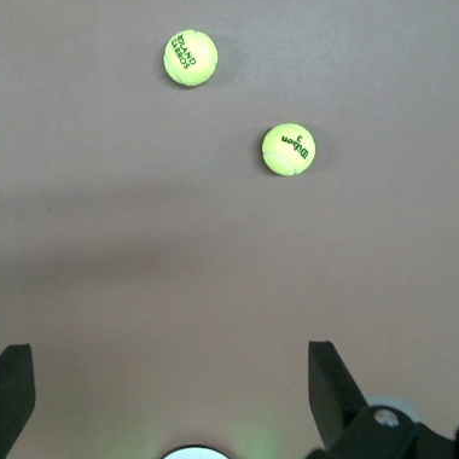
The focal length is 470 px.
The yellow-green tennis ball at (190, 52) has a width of six centimetres.
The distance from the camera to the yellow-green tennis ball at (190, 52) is fifty-seven centimetres.
